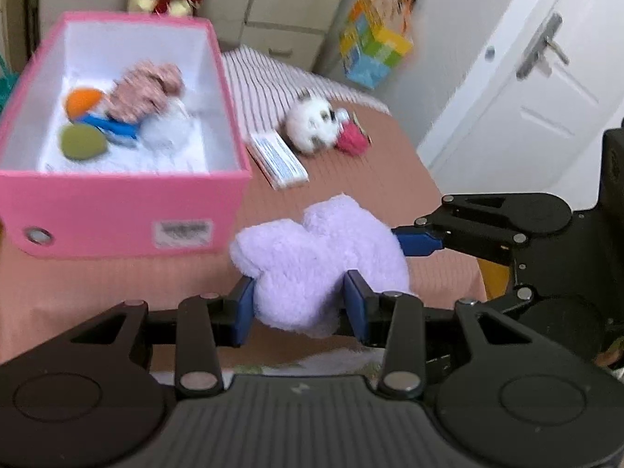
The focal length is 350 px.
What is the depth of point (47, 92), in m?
0.300
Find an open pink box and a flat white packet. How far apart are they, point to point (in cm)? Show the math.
Open pink box: at (118, 201), depth ≈ 21.9 cm
Flat white packet: at (278, 159), depth ≈ 40.2 cm
Difference in the image plane ≈ 11.3 cm
Depth difference = 40.2 - 21.9 = 18.3 cm
Straight-line distance = √(difference in the image plane² + depth difference²) = √(11.3² + 18.3²) = 21.5 cm
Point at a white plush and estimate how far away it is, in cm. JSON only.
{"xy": [311, 125], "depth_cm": 42.0}
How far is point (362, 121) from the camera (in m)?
0.579
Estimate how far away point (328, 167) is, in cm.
45.9
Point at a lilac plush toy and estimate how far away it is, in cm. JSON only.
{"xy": [318, 266], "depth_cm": 14.7}
